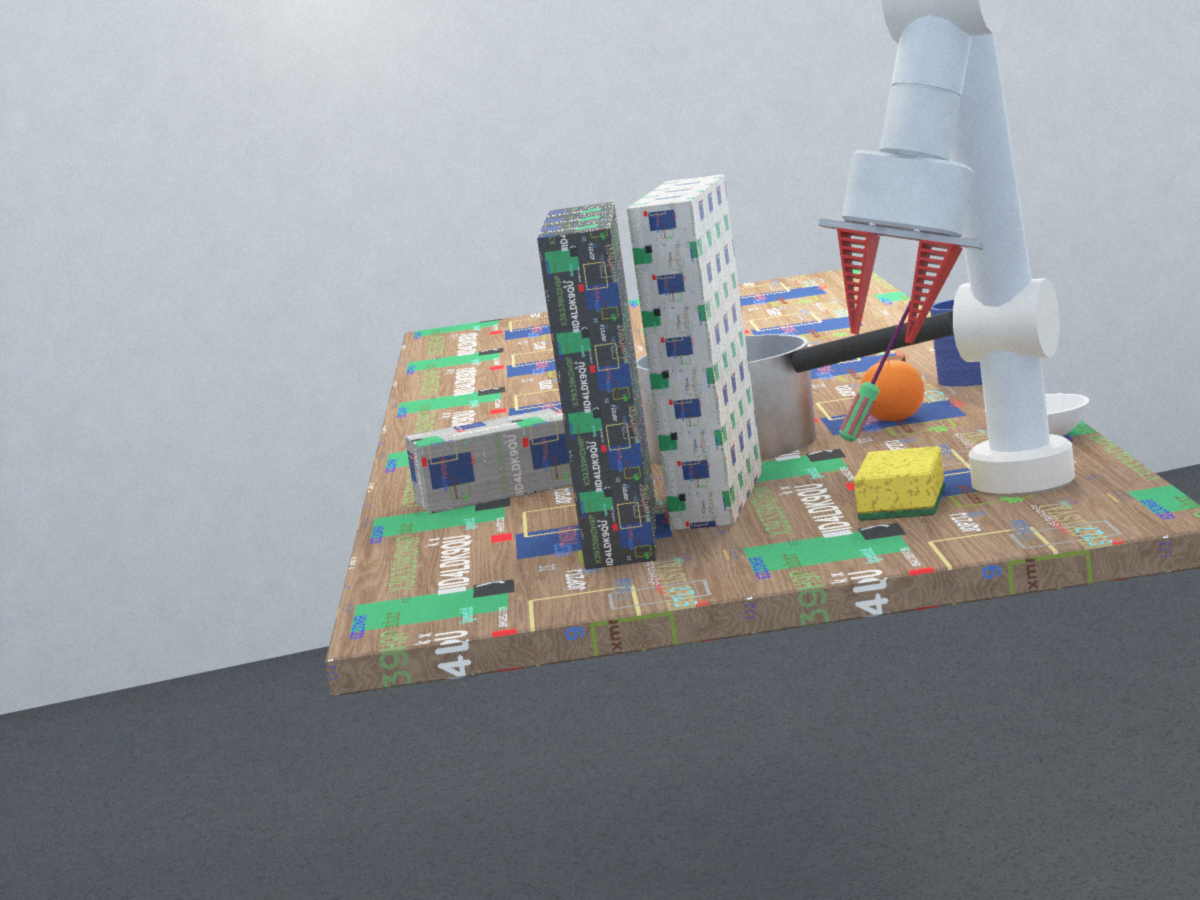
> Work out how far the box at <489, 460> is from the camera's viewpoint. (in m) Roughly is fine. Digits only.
2.2
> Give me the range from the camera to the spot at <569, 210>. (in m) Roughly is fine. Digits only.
2.0
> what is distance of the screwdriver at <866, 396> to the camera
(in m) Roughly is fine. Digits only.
1.7
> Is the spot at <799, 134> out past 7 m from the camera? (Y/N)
N.
